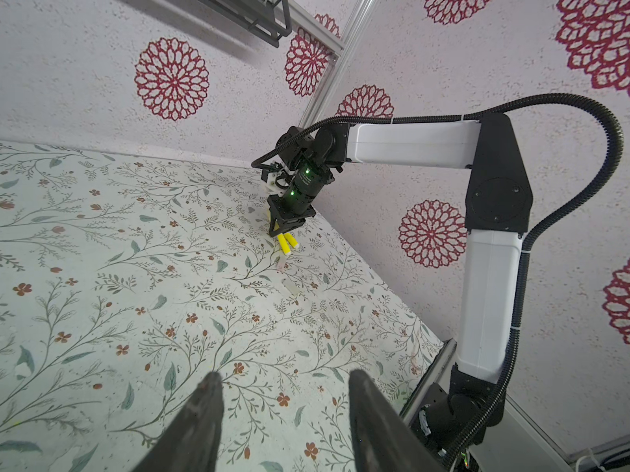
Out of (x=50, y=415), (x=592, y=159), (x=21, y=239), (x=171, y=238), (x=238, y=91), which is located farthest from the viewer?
(x=238, y=91)

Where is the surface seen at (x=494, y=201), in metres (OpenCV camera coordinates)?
(0.214, -0.039, 0.343)

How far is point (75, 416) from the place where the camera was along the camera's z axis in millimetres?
237

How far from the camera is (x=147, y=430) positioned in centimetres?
26.2

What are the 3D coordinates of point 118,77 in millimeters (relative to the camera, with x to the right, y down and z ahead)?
(-409, -310, 510)

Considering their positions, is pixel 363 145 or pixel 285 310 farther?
pixel 285 310

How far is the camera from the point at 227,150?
2.637ft

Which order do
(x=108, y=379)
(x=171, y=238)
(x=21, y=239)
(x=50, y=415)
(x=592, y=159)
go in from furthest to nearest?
(x=592, y=159), (x=171, y=238), (x=21, y=239), (x=108, y=379), (x=50, y=415)

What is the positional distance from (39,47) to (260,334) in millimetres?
597

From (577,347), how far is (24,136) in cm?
116.3

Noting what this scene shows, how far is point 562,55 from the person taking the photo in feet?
1.823

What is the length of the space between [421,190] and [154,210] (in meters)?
0.654

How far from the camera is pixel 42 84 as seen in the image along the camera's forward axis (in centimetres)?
43.6

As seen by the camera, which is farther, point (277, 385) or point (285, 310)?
point (285, 310)

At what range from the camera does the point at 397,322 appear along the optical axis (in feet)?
2.136

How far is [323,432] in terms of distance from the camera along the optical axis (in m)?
0.366

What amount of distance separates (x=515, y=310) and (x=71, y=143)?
834mm

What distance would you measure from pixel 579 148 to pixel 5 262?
0.945 meters

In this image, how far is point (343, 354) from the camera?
19.12 inches

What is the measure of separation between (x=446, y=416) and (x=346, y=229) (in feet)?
1.826

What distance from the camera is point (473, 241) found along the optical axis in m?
0.369

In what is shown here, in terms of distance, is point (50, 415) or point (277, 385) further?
point (277, 385)

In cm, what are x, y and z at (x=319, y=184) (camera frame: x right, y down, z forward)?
(0.6, -9.2, 50.3)
